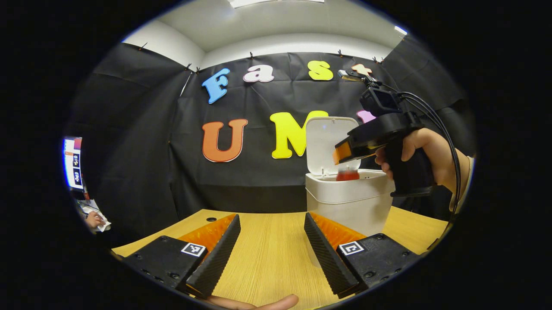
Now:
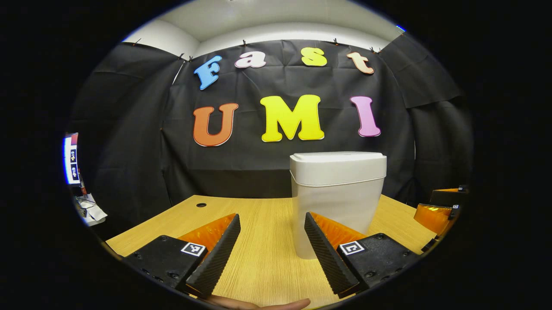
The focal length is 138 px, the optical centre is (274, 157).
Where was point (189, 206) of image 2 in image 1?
[199, 220]
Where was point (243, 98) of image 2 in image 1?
[253, 114]
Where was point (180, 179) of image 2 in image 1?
[188, 193]
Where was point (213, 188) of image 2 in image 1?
[223, 203]
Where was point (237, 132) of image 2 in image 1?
[247, 148]
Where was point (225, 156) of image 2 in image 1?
[235, 172]
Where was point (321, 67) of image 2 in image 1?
[328, 82]
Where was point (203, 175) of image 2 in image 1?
[212, 190]
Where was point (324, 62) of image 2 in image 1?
[330, 76]
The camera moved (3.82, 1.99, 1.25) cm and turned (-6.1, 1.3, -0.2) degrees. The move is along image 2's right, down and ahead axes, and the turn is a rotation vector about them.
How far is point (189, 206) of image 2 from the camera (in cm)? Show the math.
Same point in image 1: (199, 220)
Lens distortion: too large to triangulate
Depth by eye ≈ 53.8 cm
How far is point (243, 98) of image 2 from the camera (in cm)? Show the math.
Same point in image 1: (253, 114)
Lens distortion: too large to triangulate
Depth by eye ≈ 72.9 cm
